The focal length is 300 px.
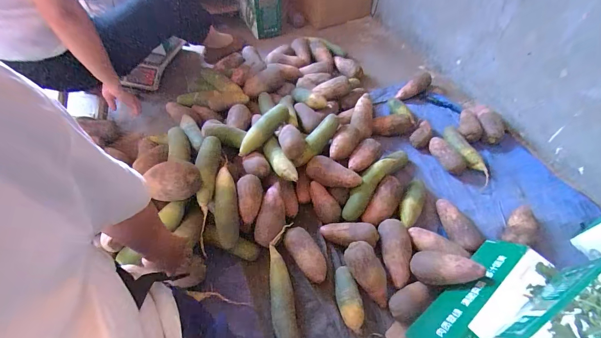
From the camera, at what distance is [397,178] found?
864 millimetres

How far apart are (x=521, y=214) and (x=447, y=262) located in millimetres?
307

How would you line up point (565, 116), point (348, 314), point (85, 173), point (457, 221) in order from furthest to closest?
point (565, 116)
point (457, 221)
point (348, 314)
point (85, 173)

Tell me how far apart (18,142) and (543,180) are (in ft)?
3.814

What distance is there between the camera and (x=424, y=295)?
2.309ft

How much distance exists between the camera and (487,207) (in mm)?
872

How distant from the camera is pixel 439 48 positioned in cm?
135.9

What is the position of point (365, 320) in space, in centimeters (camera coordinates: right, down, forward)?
(14.9, 34.7, 67.9)

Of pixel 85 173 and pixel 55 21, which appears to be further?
pixel 55 21

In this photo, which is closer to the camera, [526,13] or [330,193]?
[330,193]

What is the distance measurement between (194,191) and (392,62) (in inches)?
40.54

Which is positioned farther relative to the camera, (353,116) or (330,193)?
(353,116)

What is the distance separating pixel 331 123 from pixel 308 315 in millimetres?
511

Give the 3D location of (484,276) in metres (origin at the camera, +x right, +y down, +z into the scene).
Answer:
(0.395, 0.232, 0.638)

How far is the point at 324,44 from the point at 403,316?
102.5 cm

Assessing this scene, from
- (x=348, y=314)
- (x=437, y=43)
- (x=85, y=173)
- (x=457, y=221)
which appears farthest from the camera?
(x=437, y=43)

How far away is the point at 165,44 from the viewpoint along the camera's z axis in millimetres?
1015

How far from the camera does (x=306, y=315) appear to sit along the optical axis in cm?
70.1

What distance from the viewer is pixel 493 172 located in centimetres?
93.9

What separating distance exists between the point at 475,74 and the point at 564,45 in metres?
0.283

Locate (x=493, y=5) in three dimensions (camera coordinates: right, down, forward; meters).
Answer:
(0.657, -0.558, 1.014)

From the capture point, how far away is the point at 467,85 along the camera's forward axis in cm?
116.5

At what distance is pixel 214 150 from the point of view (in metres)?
0.805
